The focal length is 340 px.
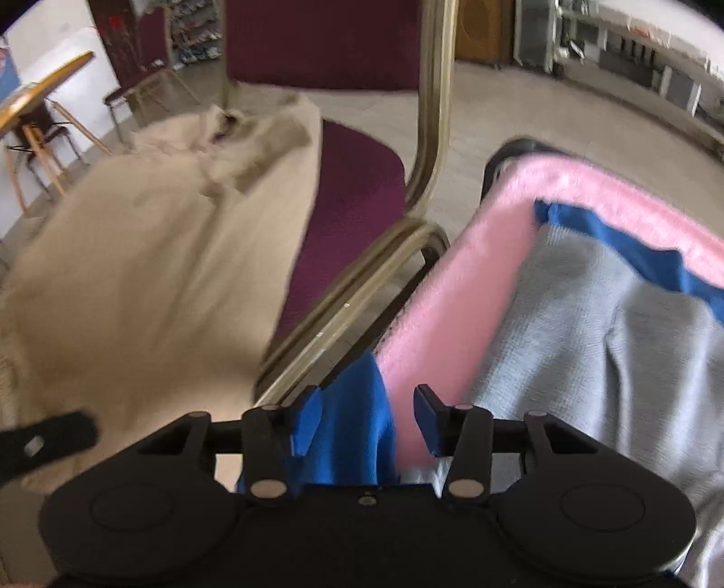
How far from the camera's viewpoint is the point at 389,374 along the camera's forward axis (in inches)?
8.21

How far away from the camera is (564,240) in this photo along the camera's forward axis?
0.226 metres

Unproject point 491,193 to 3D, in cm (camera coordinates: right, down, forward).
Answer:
(12.3, -11.9, 30.7)

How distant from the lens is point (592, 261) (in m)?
0.211

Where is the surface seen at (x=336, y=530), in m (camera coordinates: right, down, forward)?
(-0.005, 0.036, 0.047)

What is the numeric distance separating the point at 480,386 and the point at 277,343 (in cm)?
12.6

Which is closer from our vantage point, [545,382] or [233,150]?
[545,382]

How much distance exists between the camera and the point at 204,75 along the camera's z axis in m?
2.225

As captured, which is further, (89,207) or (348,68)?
(348,68)

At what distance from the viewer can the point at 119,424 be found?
12.9cm

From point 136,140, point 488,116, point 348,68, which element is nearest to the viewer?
point 136,140

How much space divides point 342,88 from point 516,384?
1.070 feet

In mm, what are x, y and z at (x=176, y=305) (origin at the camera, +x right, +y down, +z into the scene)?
(-109, -4, 168)

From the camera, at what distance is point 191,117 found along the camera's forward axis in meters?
0.303

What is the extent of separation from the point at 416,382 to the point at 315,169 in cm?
16.0

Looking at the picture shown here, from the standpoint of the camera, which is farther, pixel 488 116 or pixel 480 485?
pixel 488 116

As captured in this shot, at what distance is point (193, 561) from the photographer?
0.036 m

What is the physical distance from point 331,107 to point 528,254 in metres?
1.460

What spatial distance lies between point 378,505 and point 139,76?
7.614 feet

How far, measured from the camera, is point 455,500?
0.052 metres

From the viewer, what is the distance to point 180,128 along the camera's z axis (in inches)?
11.29

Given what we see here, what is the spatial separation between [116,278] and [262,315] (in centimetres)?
11.3

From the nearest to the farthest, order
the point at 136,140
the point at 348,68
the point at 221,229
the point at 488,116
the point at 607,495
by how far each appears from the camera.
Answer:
the point at 607,495 < the point at 221,229 < the point at 136,140 < the point at 348,68 < the point at 488,116
